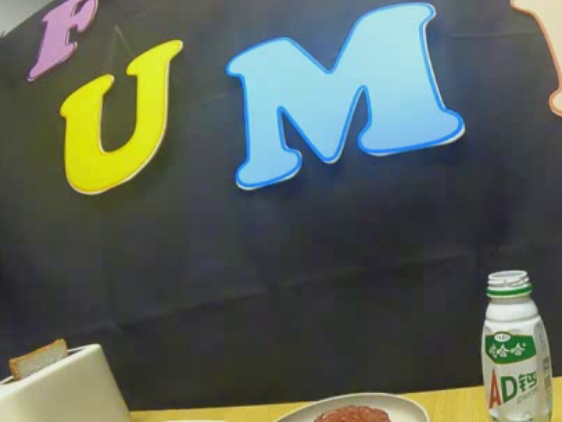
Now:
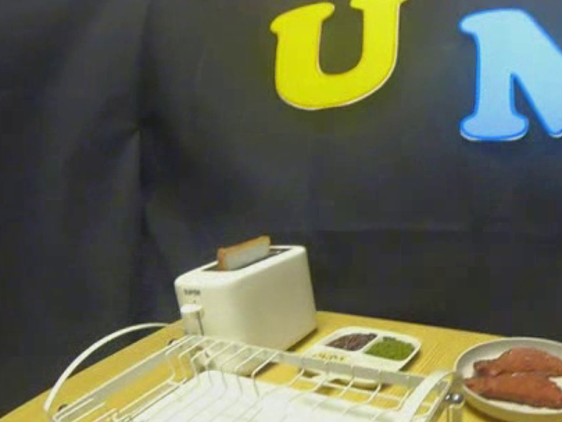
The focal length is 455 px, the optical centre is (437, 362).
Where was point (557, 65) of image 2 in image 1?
[322, 86]
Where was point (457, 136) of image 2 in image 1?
[235, 188]
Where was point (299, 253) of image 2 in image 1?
[92, 351]
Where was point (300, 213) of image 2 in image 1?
[102, 306]
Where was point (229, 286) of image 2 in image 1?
[14, 398]
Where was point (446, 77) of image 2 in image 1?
[219, 127]
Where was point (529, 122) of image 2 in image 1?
[302, 154]
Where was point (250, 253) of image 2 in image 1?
[44, 359]
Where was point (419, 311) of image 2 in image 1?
[237, 391]
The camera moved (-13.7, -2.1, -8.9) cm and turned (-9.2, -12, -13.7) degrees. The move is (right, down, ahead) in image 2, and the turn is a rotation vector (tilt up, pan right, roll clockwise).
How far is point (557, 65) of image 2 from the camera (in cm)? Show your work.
Match in image 1: (322, 86)
Lens distortion: too large to triangulate
Depth by eye: about 55.2 cm
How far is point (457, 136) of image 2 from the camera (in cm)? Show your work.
Match in image 1: (235, 188)
Lens distortion: too large to triangulate
Depth by eye: about 66.1 cm
